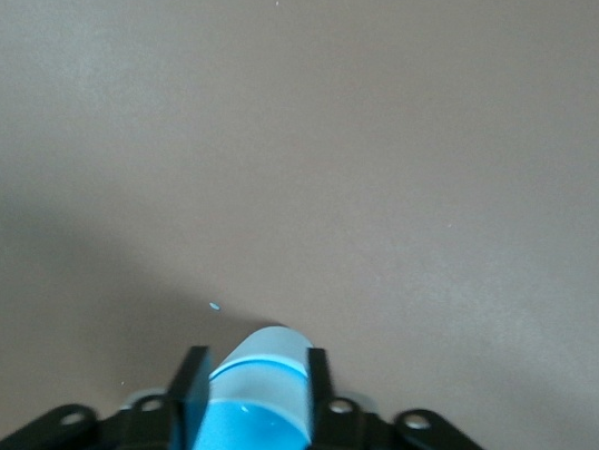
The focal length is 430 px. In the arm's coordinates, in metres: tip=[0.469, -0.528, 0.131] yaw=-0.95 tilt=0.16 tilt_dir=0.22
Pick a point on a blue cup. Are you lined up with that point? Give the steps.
Blue cup: at (258, 397)
Where the gripper would land: (257, 387)
Error right in the picture ≈ 0.001 m
Error up in the picture ≈ 0.002 m
Picture right, in the arm's axes = (cos(yaw), sin(yaw)) = (cos(-0.95), sin(-0.95)) = (0.582, -0.813)
Picture up, in the arm's axes = (-sin(yaw), cos(yaw)) = (0.813, 0.582)
Move = error right × picture right + error up × picture up = 0.001 × (0.582, -0.813) + 0.002 × (0.813, 0.582) = (0.002, 0.000) m
Target = tip + move = (0.469, -0.528) + (0.002, 0.000) = (0.471, -0.528) m
Distance to move = √(0.002² + 0.000²) = 0.002 m
Lined up (within 0.02 m)? 0.002 < 0.02, so yes
